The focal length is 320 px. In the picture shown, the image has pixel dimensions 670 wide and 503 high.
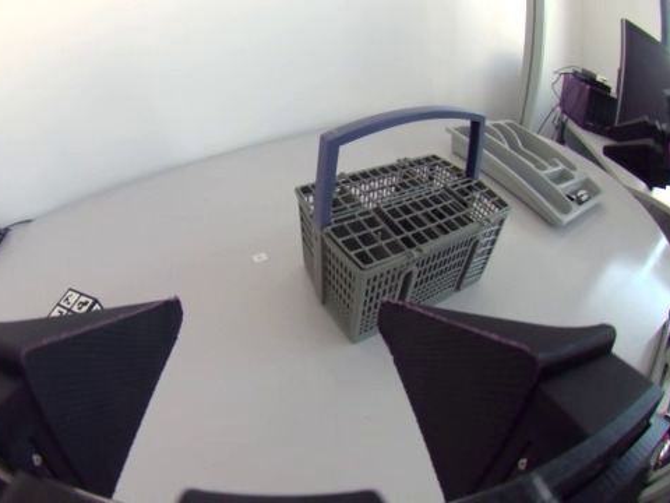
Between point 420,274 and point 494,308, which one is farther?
point 494,308

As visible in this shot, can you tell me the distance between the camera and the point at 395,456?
0.247 metres

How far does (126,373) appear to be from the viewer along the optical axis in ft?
0.201

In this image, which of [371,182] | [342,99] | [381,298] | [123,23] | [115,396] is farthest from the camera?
[342,99]

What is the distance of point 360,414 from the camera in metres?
0.281

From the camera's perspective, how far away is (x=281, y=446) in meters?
0.252

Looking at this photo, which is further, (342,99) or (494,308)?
(342,99)

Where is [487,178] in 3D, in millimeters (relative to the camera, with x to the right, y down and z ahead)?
(336, -149, 617)

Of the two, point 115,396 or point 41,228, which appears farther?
point 41,228

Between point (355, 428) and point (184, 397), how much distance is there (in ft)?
0.574

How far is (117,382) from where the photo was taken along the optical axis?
57mm

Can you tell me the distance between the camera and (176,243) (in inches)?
17.88

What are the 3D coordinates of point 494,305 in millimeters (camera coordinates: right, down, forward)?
(212, 72, 376)

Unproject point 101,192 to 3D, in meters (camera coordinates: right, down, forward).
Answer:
(-0.543, -0.134, 0.585)

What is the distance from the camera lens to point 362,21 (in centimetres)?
66.2

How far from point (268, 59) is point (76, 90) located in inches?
17.44

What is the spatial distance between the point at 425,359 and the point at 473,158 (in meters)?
0.336

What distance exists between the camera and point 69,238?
45.8cm

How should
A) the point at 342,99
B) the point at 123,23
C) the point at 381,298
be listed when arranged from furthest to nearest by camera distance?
the point at 342,99 → the point at 123,23 → the point at 381,298

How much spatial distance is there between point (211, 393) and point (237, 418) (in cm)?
4.1

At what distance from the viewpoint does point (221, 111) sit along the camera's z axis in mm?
638

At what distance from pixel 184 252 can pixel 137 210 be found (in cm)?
19.3

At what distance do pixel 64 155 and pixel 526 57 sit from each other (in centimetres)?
134.0
